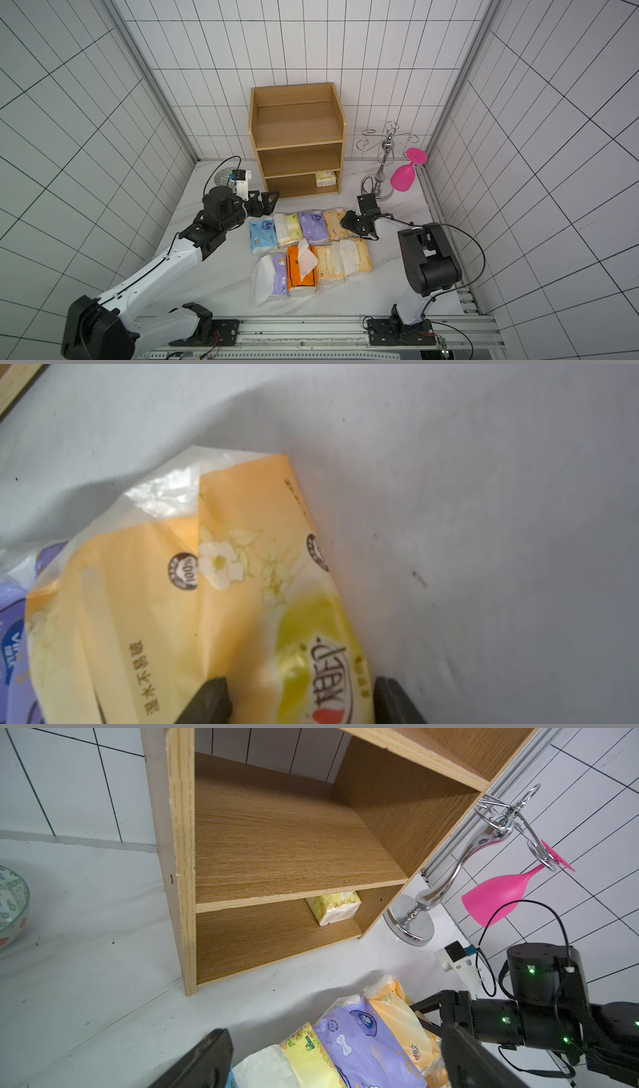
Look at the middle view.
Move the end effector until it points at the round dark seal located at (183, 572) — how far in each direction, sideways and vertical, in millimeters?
34 left, then 32 up
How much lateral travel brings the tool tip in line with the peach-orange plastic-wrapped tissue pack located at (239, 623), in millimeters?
16 left
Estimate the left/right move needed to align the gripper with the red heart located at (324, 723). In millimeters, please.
4 right
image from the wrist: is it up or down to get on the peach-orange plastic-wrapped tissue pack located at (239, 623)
up
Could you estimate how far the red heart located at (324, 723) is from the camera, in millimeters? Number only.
74
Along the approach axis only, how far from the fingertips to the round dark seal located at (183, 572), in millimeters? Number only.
12
